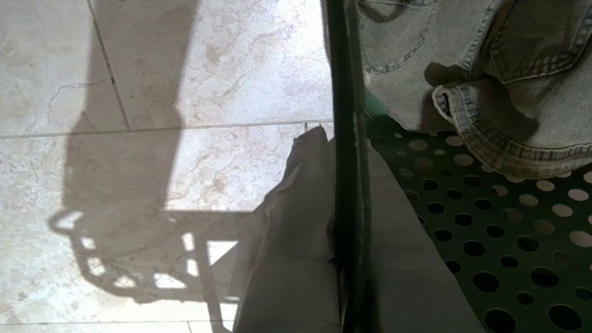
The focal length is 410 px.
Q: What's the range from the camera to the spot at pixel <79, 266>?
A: 24.2 inches
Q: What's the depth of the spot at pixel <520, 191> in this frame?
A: 12.5 inches
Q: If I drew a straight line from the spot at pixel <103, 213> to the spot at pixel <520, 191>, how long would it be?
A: 19.9 inches
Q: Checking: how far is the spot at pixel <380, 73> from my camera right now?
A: 14.1 inches
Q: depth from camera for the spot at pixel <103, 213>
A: 22.1 inches
